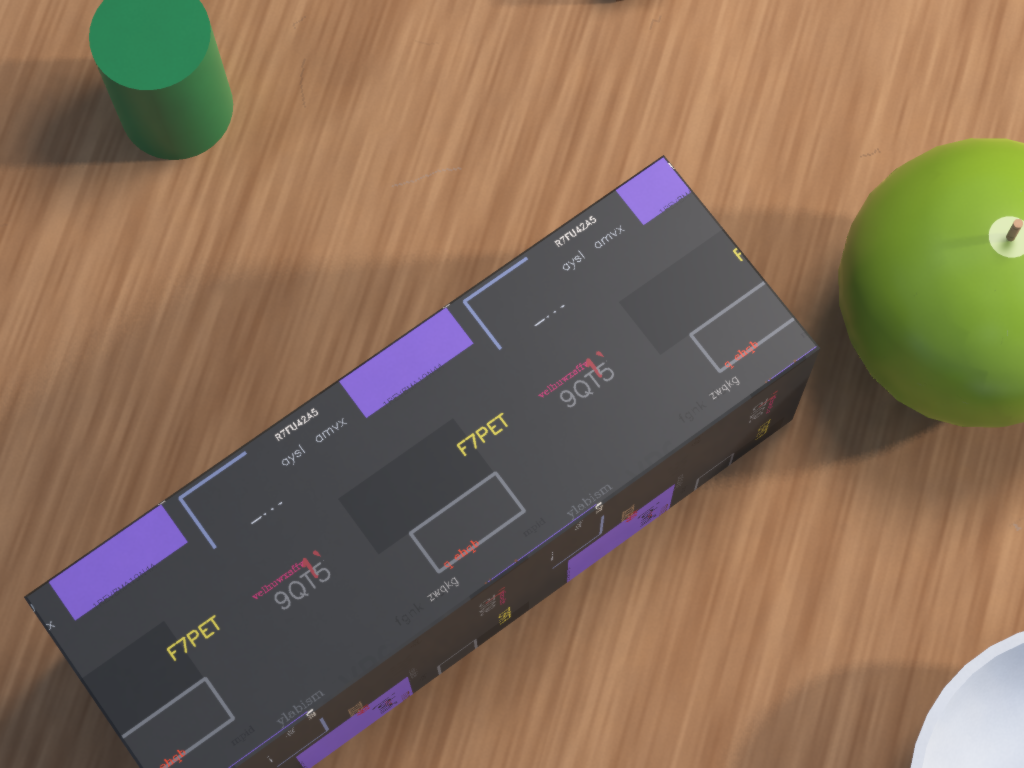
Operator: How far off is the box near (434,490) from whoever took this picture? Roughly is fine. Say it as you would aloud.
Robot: sixty centimetres
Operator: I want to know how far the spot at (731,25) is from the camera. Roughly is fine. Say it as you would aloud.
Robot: seventy-two centimetres
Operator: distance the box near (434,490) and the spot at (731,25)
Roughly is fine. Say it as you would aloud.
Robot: twenty centimetres
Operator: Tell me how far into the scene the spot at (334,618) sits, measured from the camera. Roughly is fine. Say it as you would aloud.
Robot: fifty-nine centimetres
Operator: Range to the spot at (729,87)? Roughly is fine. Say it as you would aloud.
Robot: seventy-one centimetres
